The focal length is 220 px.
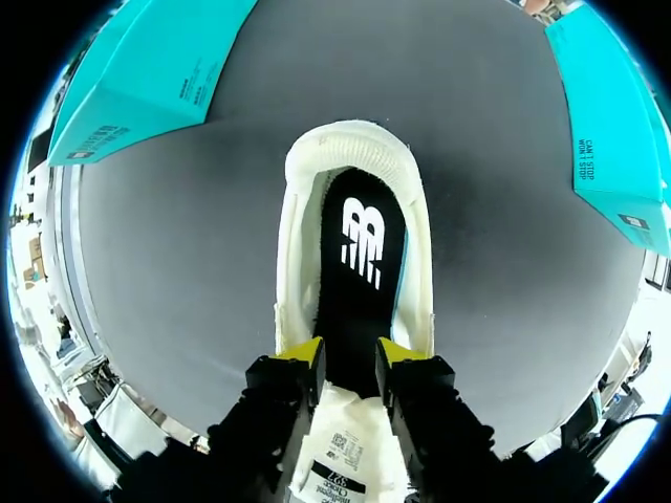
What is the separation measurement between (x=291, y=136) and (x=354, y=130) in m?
0.13

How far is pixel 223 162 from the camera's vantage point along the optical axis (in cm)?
16.7

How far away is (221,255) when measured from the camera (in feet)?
0.63

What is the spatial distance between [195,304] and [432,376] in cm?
25.7

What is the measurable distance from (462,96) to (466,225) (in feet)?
0.41

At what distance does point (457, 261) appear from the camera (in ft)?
0.60

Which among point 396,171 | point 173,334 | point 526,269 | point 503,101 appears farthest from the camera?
point 173,334

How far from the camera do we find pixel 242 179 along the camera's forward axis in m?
0.17

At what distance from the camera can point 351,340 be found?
0.508 ft

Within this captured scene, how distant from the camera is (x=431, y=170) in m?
0.17

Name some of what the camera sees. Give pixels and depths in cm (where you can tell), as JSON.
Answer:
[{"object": "shoe", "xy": [299, 210], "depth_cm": 9.7}, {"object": "tongue", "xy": [341, 445]}, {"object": "black insole", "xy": [362, 253], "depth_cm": 14.5}]

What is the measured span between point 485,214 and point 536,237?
77 millimetres

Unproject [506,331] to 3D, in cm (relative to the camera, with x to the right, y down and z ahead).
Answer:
(18.3, 8.7, 20.4)

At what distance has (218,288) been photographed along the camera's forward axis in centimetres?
20.1

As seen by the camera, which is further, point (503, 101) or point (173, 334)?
point (173, 334)

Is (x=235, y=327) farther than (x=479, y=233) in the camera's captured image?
Yes

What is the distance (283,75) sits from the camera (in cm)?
14.4

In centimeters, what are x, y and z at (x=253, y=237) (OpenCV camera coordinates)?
(-9.0, -1.9, 18.5)
